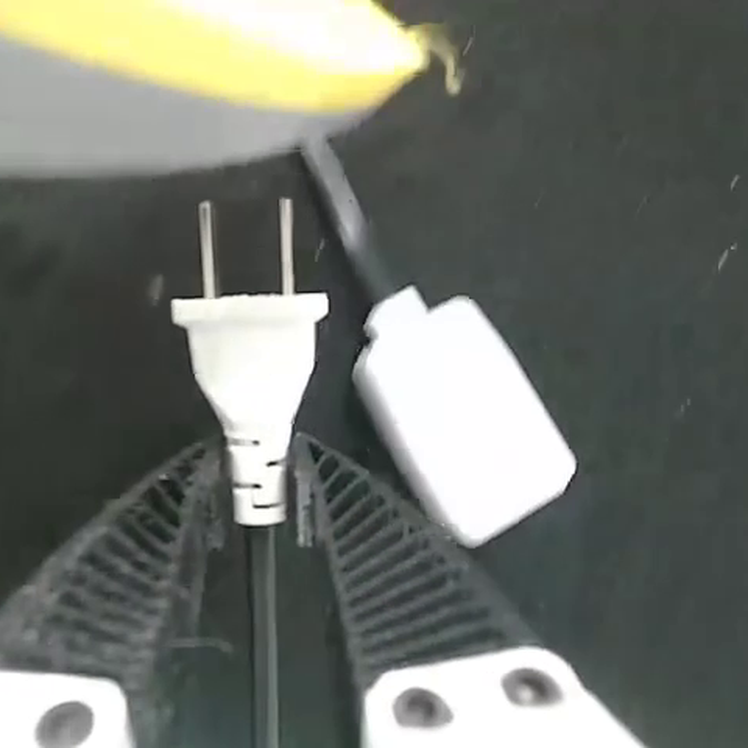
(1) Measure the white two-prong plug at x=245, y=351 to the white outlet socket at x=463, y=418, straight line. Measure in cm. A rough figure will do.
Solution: ~6 cm
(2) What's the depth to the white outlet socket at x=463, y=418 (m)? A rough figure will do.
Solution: ~0.15 m
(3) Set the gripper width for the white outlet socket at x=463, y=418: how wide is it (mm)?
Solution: ~35 mm
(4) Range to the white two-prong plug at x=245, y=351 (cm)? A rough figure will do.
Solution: ~11 cm
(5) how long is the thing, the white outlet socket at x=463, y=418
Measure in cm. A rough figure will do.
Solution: ~6 cm
